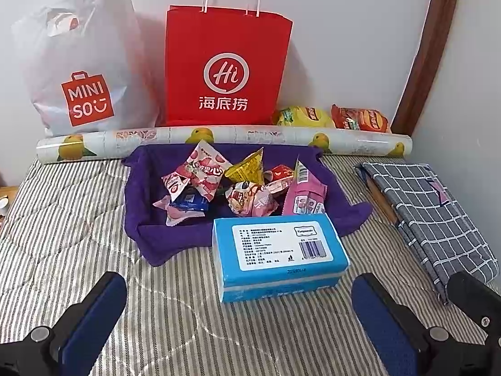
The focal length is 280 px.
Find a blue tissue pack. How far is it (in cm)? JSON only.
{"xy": [278, 253], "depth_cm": 30.9}
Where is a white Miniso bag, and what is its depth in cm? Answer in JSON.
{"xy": [85, 67], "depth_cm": 38.3}
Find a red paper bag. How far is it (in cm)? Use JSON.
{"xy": [226, 62], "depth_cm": 46.5}
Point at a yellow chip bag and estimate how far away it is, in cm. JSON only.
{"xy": [303, 115], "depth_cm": 62.4}
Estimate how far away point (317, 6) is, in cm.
50.8
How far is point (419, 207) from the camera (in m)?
0.46
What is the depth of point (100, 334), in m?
0.08
